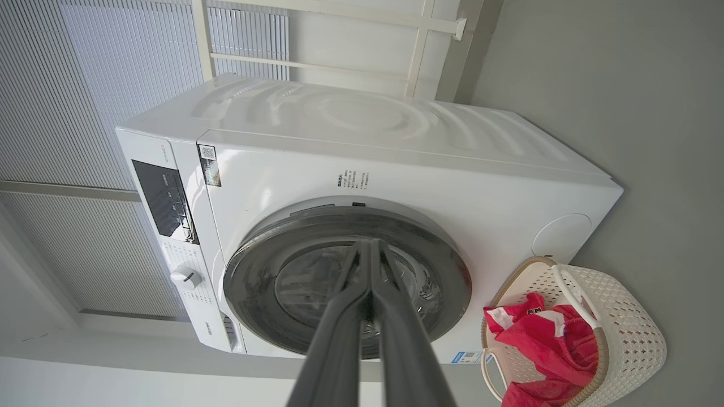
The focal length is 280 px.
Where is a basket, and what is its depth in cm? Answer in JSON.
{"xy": [629, 338], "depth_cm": 35.8}
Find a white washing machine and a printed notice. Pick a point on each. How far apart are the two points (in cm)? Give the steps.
White washing machine: at (287, 168), depth ≈ 43.4 cm
Printed notice: at (353, 180), depth ≈ 44.5 cm
Gap in the image plane ≈ 10.3 cm
Depth gap = 44.5 - 43.4 = 1.1 cm
Distance = √(gap in the image plane² + depth gap²) = √(10.3² + 1.1²) = 10.4 cm
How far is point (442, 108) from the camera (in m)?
0.739
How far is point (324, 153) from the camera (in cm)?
42.8
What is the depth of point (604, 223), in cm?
51.6
